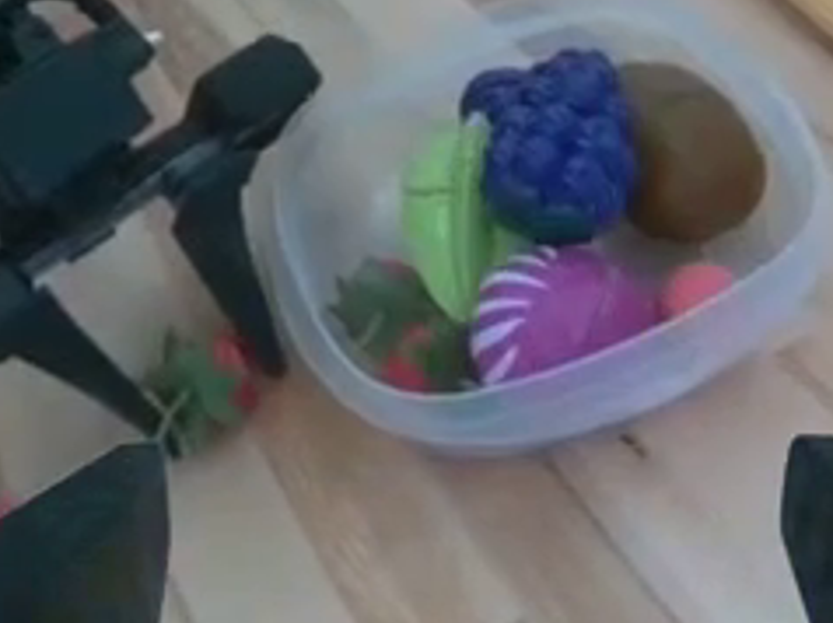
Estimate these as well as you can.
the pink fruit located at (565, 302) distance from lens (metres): 0.329
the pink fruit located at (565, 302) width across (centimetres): 4.9
